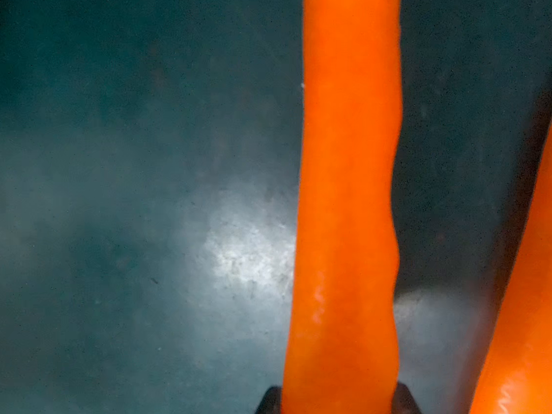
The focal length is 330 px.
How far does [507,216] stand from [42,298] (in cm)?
17.7

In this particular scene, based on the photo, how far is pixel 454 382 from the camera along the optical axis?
114mm

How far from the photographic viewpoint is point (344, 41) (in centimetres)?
7.0

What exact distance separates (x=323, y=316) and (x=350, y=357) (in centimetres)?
1.0

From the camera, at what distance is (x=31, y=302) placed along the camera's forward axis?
0.150 meters

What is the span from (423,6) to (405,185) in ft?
0.148

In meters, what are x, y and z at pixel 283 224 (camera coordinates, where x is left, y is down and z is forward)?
(-0.003, 0.006, 0.112)

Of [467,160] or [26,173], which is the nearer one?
[467,160]

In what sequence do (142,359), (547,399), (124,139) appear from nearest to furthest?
(547,399)
(124,139)
(142,359)

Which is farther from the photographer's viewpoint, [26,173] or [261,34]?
[26,173]

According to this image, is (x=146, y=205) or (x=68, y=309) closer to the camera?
(x=146, y=205)

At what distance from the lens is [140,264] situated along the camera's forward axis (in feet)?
0.429

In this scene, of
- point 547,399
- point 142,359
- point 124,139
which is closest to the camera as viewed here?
point 547,399

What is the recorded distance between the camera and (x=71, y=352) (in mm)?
154

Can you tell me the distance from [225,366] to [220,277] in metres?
0.038

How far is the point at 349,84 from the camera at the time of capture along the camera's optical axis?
2.77 inches

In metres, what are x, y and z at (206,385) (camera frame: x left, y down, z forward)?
(0.028, 0.071, 0.142)

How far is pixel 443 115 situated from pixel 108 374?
0.164m

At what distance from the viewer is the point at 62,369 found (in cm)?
15.9

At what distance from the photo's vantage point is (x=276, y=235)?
0.114 m

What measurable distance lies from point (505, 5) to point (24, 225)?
0.172 metres

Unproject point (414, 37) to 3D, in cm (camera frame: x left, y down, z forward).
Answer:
(-3.8, -4.3, 8.7)

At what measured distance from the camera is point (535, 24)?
0.079 m
